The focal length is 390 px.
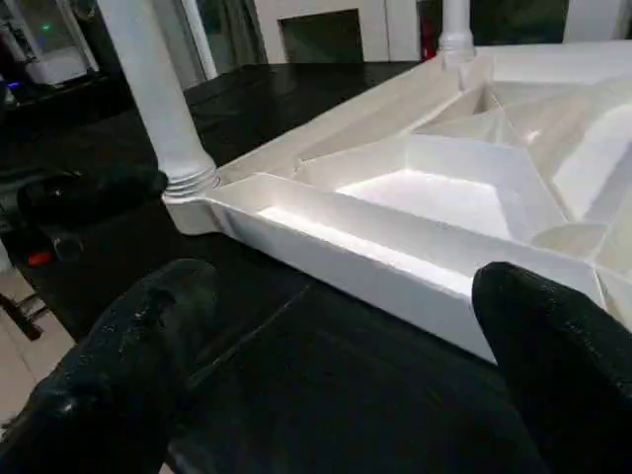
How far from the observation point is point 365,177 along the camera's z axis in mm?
379

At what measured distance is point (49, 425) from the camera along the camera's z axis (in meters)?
0.052

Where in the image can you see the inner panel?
[434,197]
